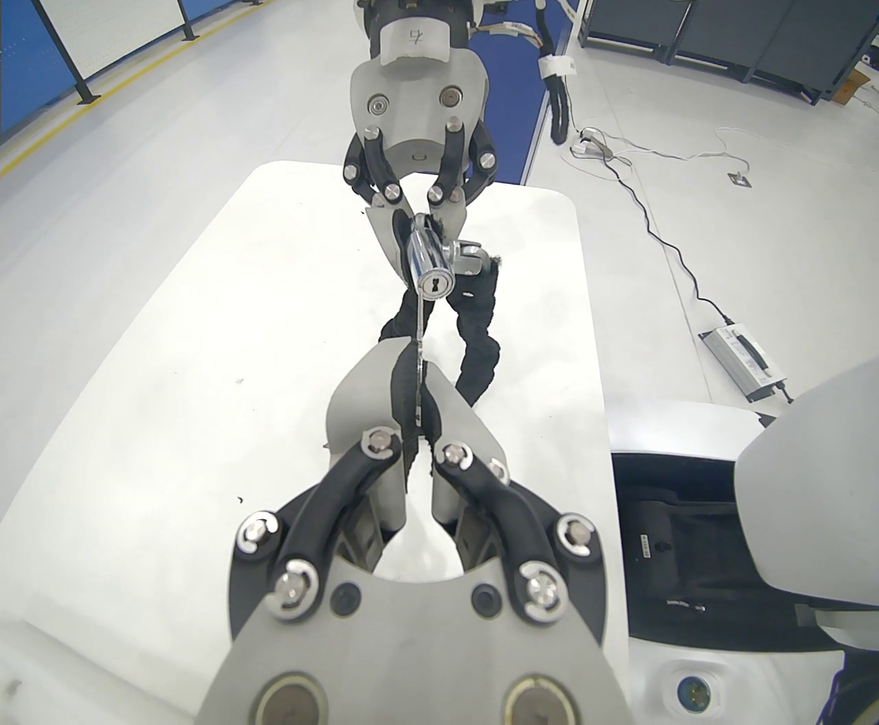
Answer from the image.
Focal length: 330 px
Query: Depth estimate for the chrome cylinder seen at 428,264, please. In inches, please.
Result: Roughly 6.0 inches from the viewpoint.
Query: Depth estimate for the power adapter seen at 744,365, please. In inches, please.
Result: Roughly 40.4 inches from the viewpoint.
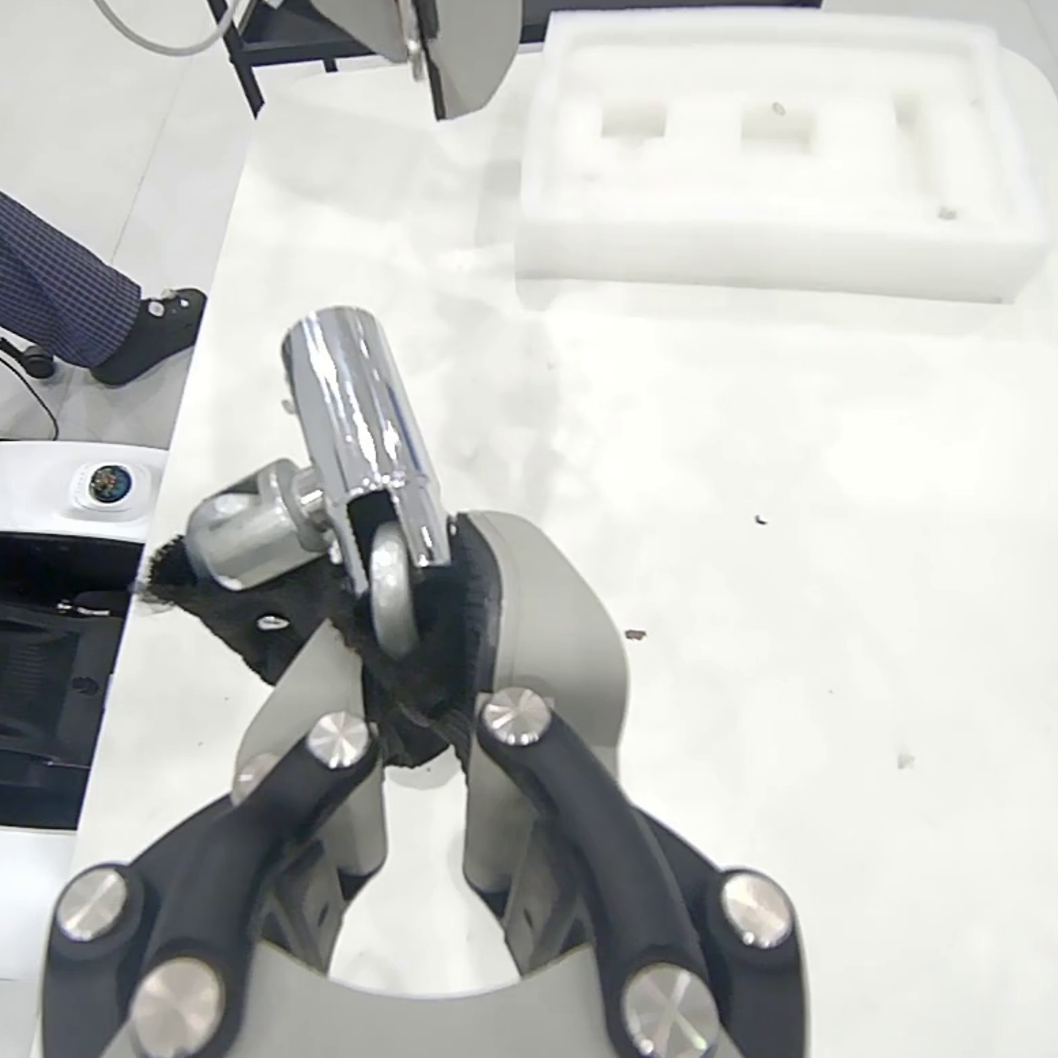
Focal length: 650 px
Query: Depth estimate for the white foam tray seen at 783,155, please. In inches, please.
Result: Roughly 15.1 inches from the viewpoint.
